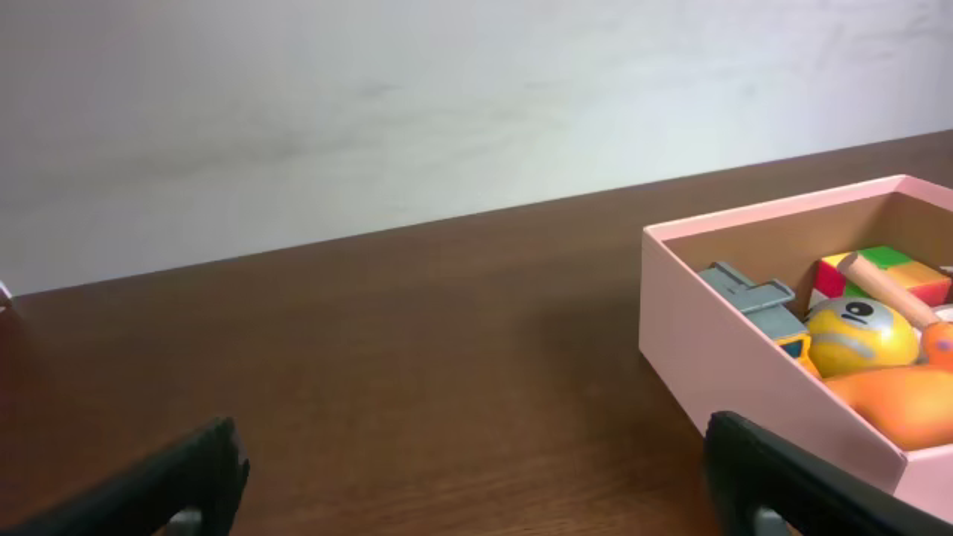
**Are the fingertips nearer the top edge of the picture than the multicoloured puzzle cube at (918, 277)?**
No.

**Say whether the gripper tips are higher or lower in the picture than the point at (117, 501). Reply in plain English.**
In the picture, the gripper tips appear higher than the point at (117, 501).

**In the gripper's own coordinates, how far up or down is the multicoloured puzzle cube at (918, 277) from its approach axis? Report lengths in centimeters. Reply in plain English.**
The TCP, moving up or down in the end effector's frame to center on the multicoloured puzzle cube at (918, 277), needs to go 6.8 cm down.

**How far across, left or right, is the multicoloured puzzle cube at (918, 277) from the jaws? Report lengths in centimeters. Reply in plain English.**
The off-center distance of the multicoloured puzzle cube at (918, 277) from the gripper centerline is 28.2 cm to the right.

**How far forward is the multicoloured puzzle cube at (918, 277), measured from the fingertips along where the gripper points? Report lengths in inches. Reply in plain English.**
To be level with the multicoloured puzzle cube at (918, 277), the gripper must still advance 8.0 in.

